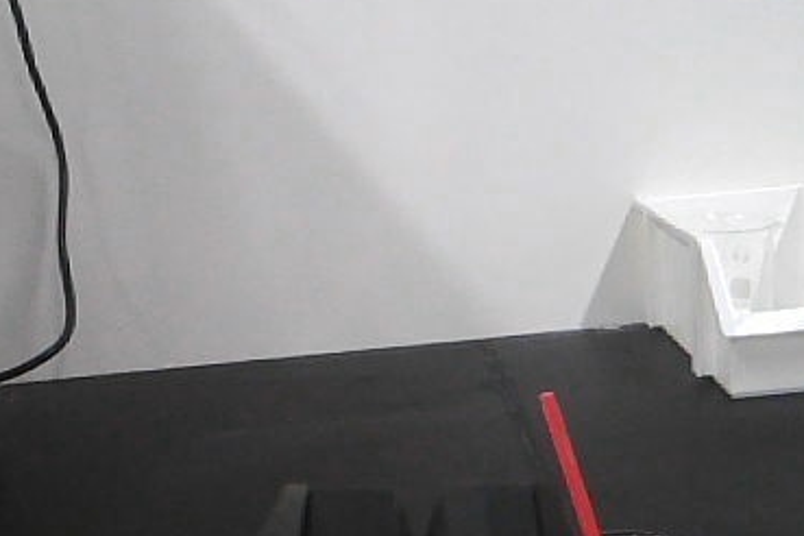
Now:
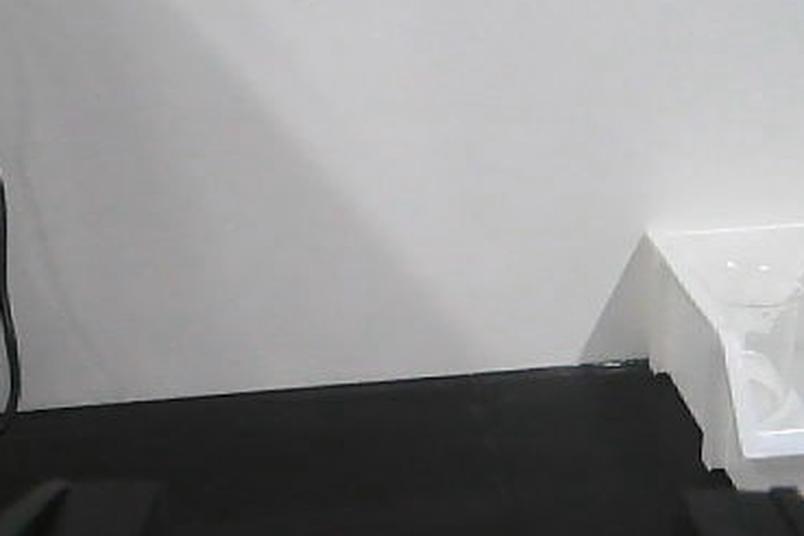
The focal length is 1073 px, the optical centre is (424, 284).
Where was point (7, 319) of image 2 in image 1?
[66, 265]
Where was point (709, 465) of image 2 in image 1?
[698, 373]
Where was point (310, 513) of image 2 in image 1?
[335, 421]
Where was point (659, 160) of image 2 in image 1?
[642, 131]
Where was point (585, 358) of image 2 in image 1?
[586, 323]
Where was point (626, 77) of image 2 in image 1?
[607, 56]
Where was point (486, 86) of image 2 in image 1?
[486, 66]
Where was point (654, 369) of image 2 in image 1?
[649, 324]
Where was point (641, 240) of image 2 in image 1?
[631, 208]
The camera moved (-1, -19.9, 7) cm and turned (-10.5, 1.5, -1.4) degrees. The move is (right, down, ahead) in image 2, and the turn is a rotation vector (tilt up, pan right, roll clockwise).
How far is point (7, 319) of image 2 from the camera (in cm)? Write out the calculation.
In image 1: (66, 265)
Lens distortion: small
Corrected for the turn = (66, 265) rotated by (10.5, -1.5, 1.4) degrees = (29, 55)
Disparity in y = 55 − 319 = -264 px
Pixels from centre = 55 − 284 = -229 px
Depth = (focal length × move down − pixels from centre × move ahead) / disparity = (1073 × (-19.9) − (-229) × 7) / (-264) = (-21352.7 − (-1603)) / (-264) = -19749.7 / (-264) = 74.8 cm
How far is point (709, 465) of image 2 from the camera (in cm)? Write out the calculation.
In image 1: (698, 373)
Lens distortion: small
Corrected for the turn = (698, 373) rotated by (10.5, -1.5, 1.4) degrees = (669, 182)
Disparity in y = 182 − 465 = -283 px
Pixels from centre = 182 − 284 = -102 px
Depth = (focal length × move down − pixels from centre × move ahead) / disparity = (1073 × (-19.9) − (-102) × 7) / (-283) = (-21352.7 − (-714)) / (-283) = -20638.7 / (-283) = 72.9 cm
